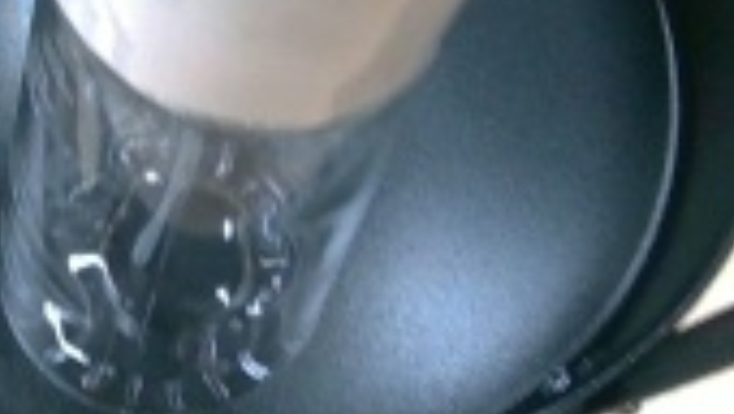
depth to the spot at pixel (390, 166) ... 8.5 inches
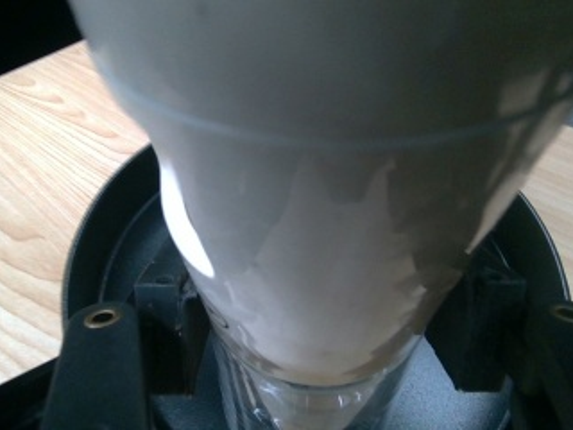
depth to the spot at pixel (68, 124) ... 12.8 inches
